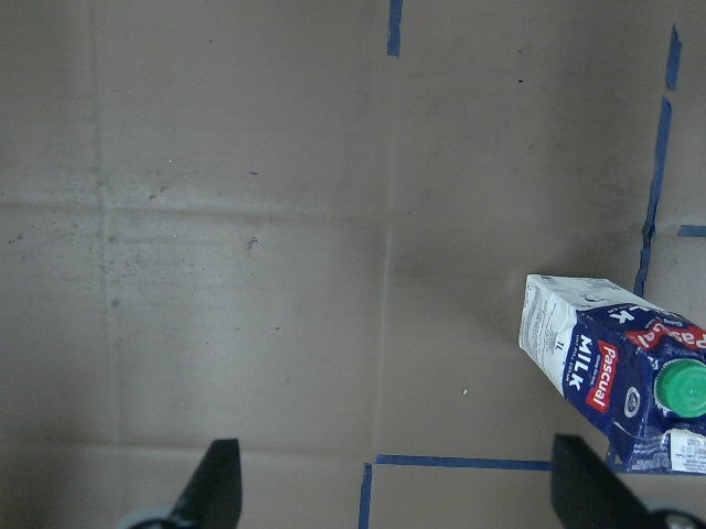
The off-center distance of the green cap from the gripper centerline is 16.5cm right.
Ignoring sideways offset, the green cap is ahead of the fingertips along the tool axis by 12.0cm.
